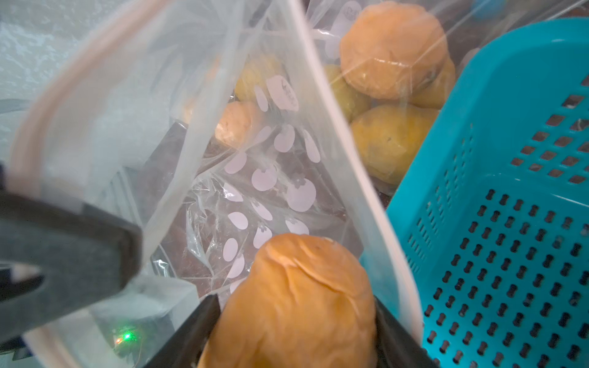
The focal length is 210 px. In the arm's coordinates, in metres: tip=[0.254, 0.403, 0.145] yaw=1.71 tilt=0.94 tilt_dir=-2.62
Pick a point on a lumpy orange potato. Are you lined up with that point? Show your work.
Lumpy orange potato: at (299, 296)
Going straight down, the gripper lands at: (289, 303)
Gap right in the picture ≈ 0.017 m
Gap up in the picture ≈ 0.006 m
Picture right, in the arm's axes = (cos(yaw), sin(yaw)) = (cos(1.71), sin(1.71)) = (-0.139, 0.990)
Picture up, in the arm's axes = (-sin(yaw), cos(yaw)) = (-0.990, -0.139)
Move = gap right × picture right + gap up × picture up = 0.017 × (-0.139, 0.990) + 0.006 × (-0.990, -0.139) = (-0.008, 0.016) m
Target = tip + move = (0.254, 0.403) + (-0.008, 0.016) = (0.246, 0.419) m
Distance to move = √((-0.008)² + 0.016²) = 0.018 m
Lined up (within 0.02 m)? 0.018 < 0.02, so yes
